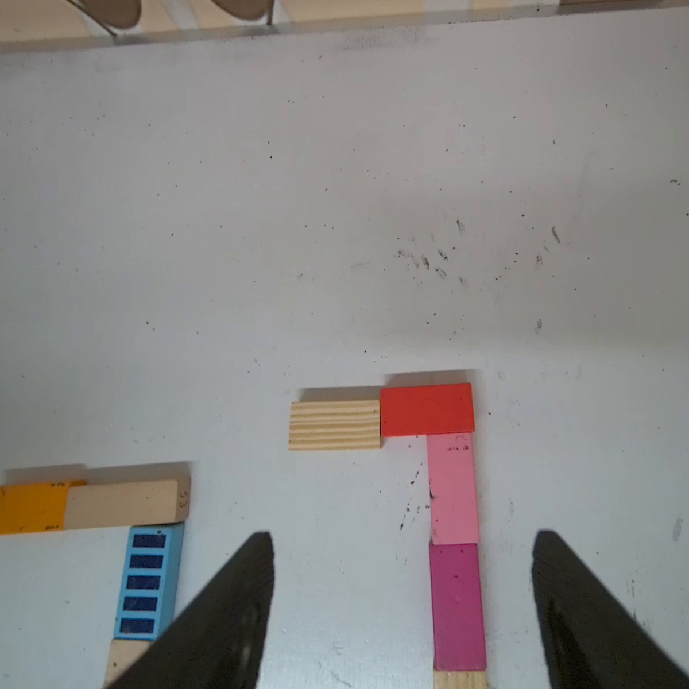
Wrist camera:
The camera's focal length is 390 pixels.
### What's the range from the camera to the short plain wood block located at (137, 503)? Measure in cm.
approx. 25.6 centimetres

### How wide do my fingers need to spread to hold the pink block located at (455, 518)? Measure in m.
approx. 0.029 metres

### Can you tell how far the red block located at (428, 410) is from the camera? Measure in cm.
approx. 25.8 centimetres

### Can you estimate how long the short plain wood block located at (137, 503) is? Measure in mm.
approx. 82 millimetres

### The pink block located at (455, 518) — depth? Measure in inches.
approx. 9.5 inches

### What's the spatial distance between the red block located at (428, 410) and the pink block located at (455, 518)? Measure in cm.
approx. 6.4 centimetres

